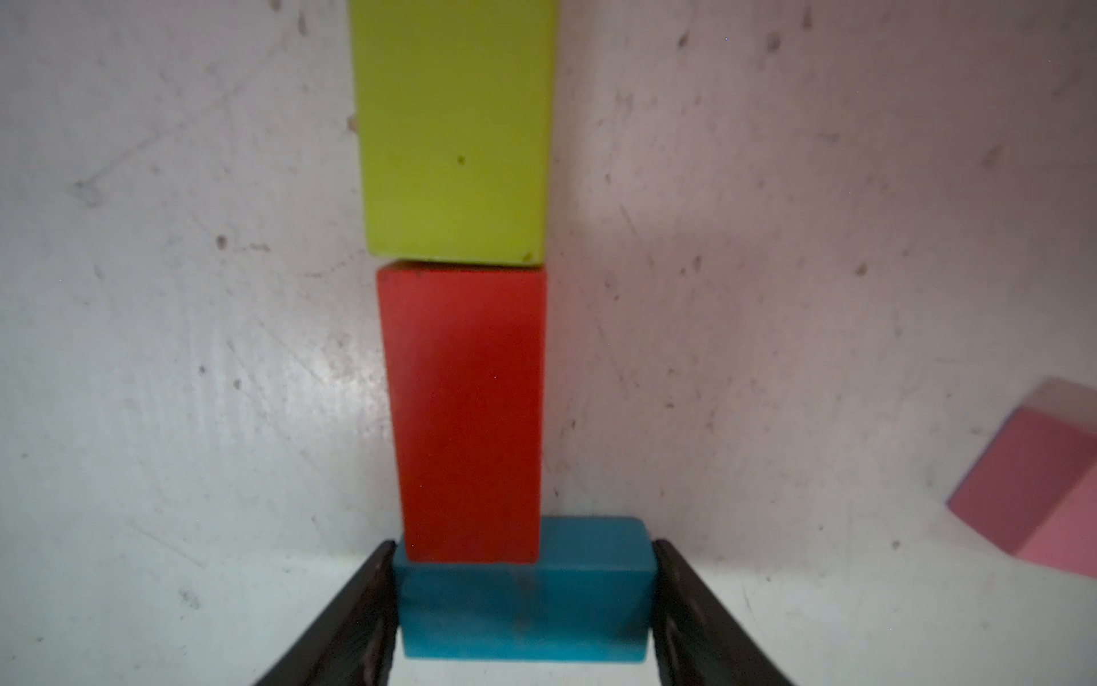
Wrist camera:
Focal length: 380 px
> How wide does the hand have to open to take the red block at x=469, y=409 (centimetres)? Roughly is fine. Leave out the unit.
3
> Need the red block at x=469, y=409's length. (in centimetres) Roughly is fine. Leave out the unit.
6
> Measure how far the blue block at x=521, y=618 and the yellow-green block at x=455, y=130 are from each other. (in centimetres) Roughly is fine. Leave out the unit.
10
